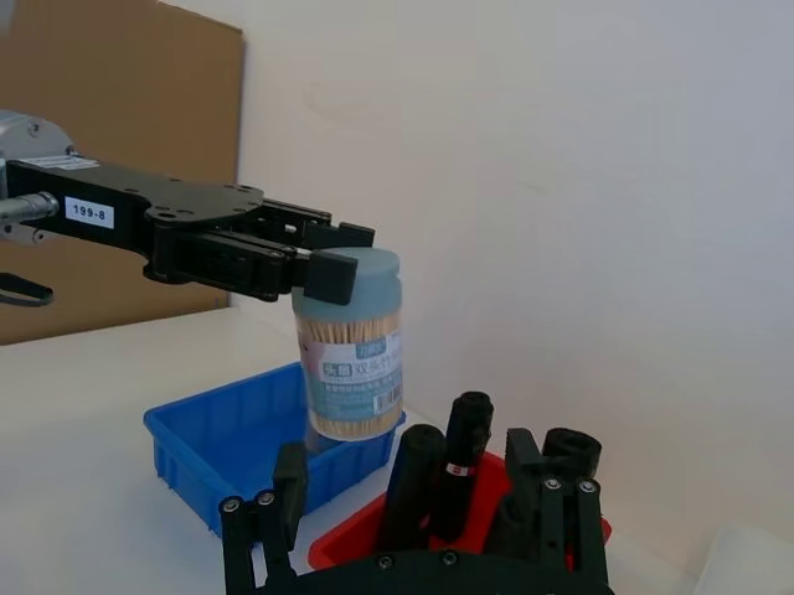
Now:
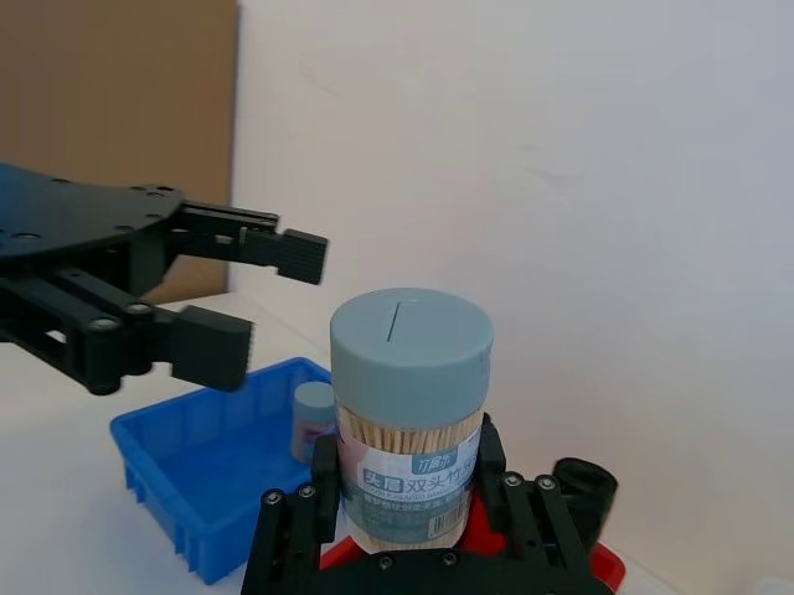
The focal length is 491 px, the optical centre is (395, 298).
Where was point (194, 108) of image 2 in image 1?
[202, 133]
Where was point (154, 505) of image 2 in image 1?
[186, 485]
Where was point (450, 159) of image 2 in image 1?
[444, 176]
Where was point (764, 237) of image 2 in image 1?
[715, 236]
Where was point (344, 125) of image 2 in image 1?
[345, 148]
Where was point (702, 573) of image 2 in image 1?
[678, 536]
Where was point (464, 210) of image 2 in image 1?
[458, 221]
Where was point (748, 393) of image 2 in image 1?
[709, 371]
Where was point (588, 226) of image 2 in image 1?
[568, 232]
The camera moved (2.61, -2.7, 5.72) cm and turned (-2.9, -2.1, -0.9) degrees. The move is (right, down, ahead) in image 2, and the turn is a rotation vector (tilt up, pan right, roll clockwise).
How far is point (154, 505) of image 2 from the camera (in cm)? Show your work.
In image 1: (186, 485)
Lens distortion: small
With the camera's turn undone = (186, 485) rotated by (2.9, 2.1, 0.9) degrees = (208, 452)
Shift in x = 208 - 154 = 54 px
Pixels from centre = 208 - 395 = -187 px
Depth = (focal length · move right - pixels from centre · move ahead) / shift = (491 · 2.61 - (-187) · 5.72) / 54 = (1281.51 - (-1069.64)) / 54 = 2351.15 / 54 = 43.5 cm
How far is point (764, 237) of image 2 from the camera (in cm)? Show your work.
In image 1: (715, 236)
Lens distortion: small
With the camera's turn undone = (715, 236) rotated by (2.9, 2.1, 0.9) degrees = (745, 214)
Shift in y = 214 - 237 = -23 px
Pixels from centre = 214 - 298 = -84 px
Depth = (focal length · move down - pixels from centre · move ahead) / shift = (491 · (-2.7) - (-84) · 5.72) / (-23) = (-1325.7 - (-480.48)) / (-23) = -845.22 / (-23) = 36.7 cm
